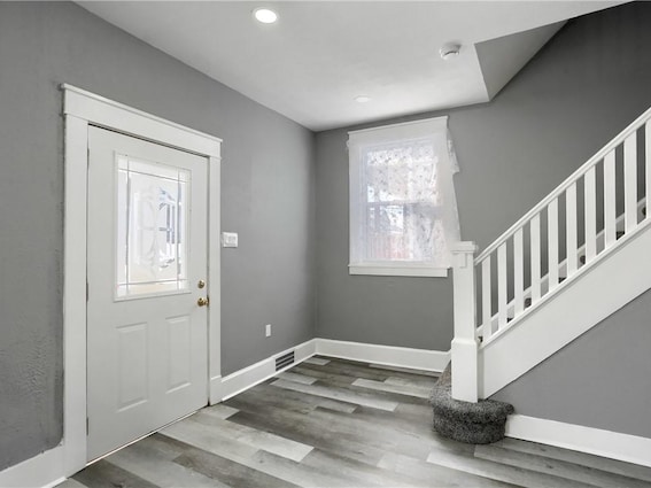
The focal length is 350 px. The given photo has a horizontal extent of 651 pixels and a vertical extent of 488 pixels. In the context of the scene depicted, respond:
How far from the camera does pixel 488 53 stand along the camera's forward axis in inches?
103

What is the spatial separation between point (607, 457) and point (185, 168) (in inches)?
132

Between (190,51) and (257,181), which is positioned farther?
(257,181)

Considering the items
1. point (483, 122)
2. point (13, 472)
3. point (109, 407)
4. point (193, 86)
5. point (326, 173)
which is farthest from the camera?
point (326, 173)

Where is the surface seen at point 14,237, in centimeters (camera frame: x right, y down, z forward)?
(-156, -3, 182)

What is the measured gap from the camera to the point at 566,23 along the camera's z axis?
3.08 metres

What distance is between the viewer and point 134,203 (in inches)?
93.3

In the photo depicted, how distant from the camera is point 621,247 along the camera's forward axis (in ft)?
6.48

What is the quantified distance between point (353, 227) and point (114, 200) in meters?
2.44

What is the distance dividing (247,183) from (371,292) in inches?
71.2

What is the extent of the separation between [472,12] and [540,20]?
1.56 ft

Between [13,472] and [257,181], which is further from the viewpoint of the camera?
[257,181]

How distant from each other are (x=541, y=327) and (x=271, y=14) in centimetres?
257

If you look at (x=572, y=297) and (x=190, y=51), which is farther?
(x=190, y=51)

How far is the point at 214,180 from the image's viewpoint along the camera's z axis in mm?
2921

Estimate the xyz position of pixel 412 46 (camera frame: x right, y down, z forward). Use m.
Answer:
(0.62, -1.39, 2.44)

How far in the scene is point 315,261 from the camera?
433cm

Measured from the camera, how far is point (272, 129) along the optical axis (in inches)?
141

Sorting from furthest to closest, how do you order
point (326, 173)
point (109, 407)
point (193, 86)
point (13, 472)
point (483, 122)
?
point (326, 173)
point (483, 122)
point (193, 86)
point (109, 407)
point (13, 472)

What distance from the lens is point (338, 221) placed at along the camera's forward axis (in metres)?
4.18

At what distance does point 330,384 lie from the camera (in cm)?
328

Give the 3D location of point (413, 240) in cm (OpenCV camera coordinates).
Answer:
(96, -4, 371)

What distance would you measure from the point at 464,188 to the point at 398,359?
1948 millimetres
